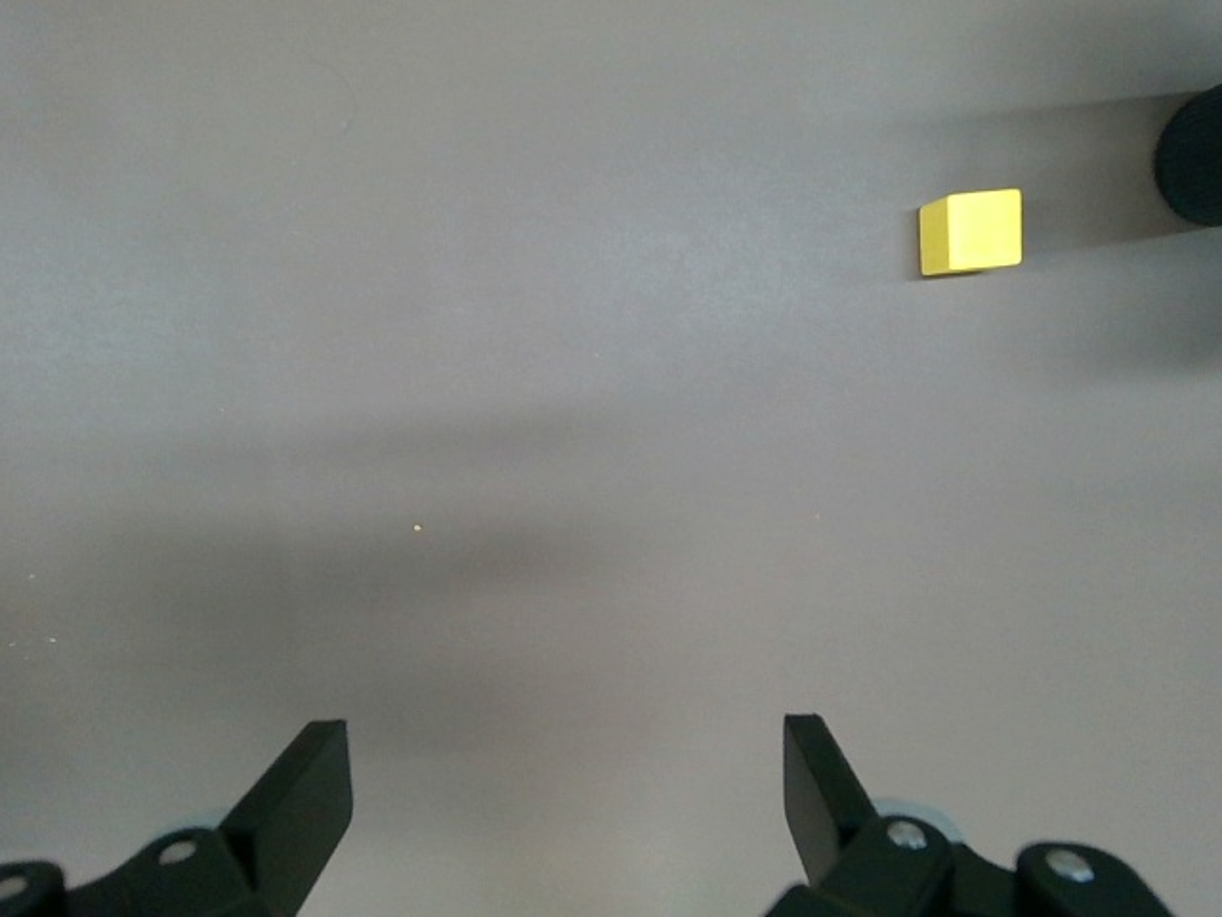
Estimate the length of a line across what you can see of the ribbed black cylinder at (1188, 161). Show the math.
Real size ≈ 7.9 cm
Opposite edges: (1188, 102), (1188, 218)
Apparent size = 218 − 102 = 116 px
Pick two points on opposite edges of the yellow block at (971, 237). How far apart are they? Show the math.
Real size ≈ 5.0 cm
Opposite edges: (967, 194), (974, 270)
Apparent size = √((974 − 967)² + (270 − 194)²) = 76 px
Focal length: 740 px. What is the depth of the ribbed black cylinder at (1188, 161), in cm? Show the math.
Depth = focal length × real size ÷ apparent size = 740 × 7.9 ÷ 116 = 50.4 cm
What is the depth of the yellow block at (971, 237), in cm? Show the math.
Depth = focal length × real size ÷ apparent size = 740 × 5.0 ÷ 76 = 48.7 cm
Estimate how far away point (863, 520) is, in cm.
57.7
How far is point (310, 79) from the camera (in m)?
0.53
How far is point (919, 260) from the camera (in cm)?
54.6
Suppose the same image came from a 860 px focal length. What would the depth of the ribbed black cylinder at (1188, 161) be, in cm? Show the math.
Depth = focal length × real size ÷ apparent size = 860 × 7.9 ÷ 116 = 58.6 cm
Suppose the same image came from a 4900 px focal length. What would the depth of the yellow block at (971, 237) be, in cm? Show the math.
Depth = focal length × real size ÷ apparent size = 4900 × 5.0 ÷ 76 = 322.4 cm
